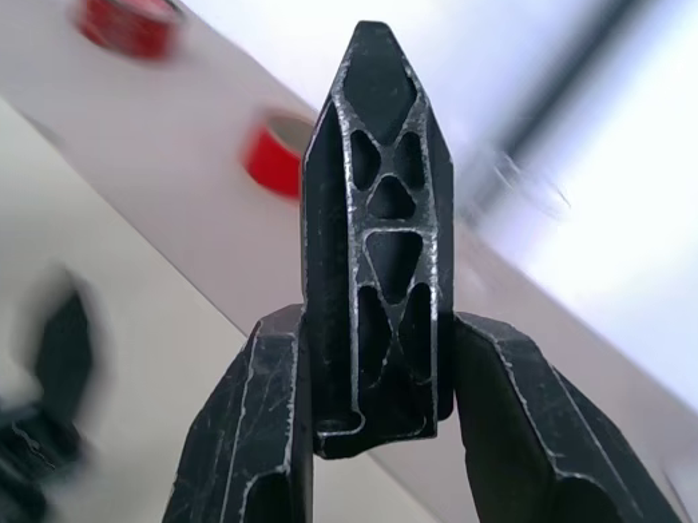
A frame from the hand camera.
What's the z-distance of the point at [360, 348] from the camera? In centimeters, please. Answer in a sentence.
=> From where the picture was taken, the point at [360, 348] is about 8.8 centimeters away.
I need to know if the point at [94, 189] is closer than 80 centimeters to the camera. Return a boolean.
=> True
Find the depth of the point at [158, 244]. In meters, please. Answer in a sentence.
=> The camera sees the point at [158, 244] at a depth of 0.362 meters.
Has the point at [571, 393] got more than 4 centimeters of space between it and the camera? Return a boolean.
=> True
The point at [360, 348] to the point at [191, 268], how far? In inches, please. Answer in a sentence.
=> The point at [191, 268] lies at a distance from the point at [360, 348] of about 11.6 inches.
